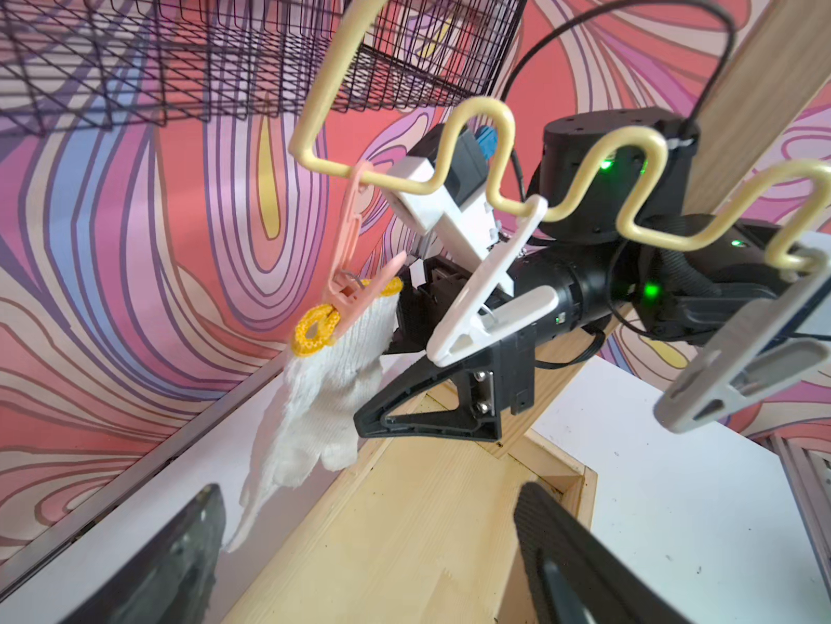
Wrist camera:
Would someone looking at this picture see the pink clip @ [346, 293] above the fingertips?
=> Yes.
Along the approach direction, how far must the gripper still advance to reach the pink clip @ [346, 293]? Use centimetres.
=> Approximately 8.6 centimetres.
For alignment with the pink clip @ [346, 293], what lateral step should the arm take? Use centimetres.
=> 1.2 centimetres to the left.
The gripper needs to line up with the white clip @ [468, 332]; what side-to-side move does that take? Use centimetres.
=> Around 4.8 centimetres to the right.
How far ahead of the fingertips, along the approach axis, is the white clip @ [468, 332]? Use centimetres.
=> Around 8.6 centimetres forward.
